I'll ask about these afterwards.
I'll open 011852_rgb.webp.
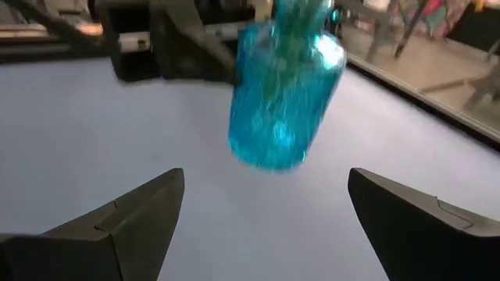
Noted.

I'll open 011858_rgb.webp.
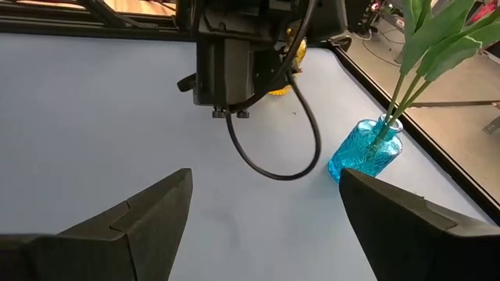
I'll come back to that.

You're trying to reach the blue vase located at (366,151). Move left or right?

Right.

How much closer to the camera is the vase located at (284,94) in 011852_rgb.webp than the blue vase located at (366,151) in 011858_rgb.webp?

18 centimeters.

